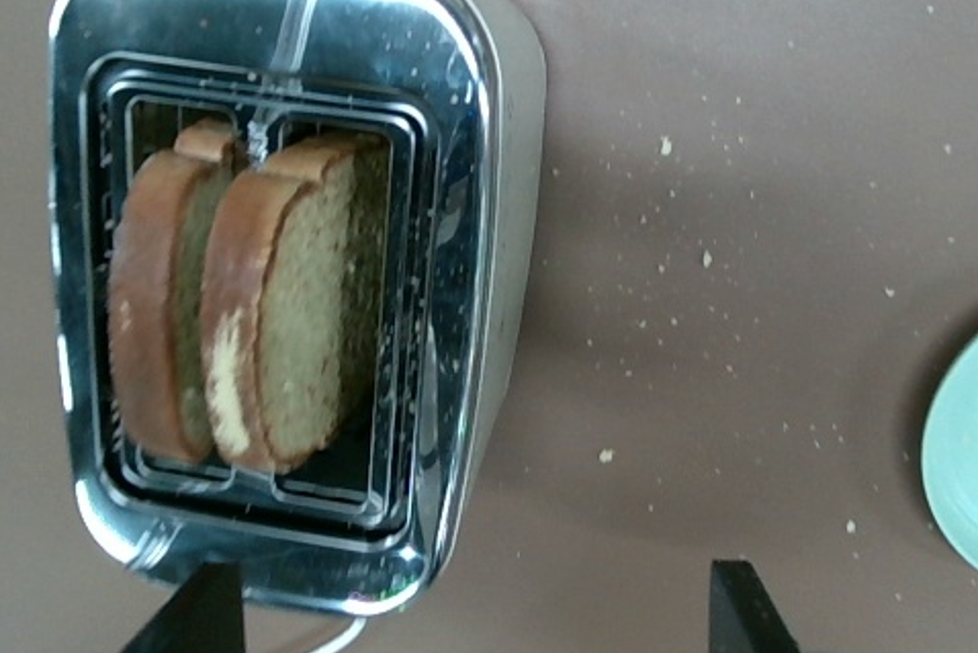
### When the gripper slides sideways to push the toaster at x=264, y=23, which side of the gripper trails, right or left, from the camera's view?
Right

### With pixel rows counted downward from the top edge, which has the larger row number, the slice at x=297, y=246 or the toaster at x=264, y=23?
The slice

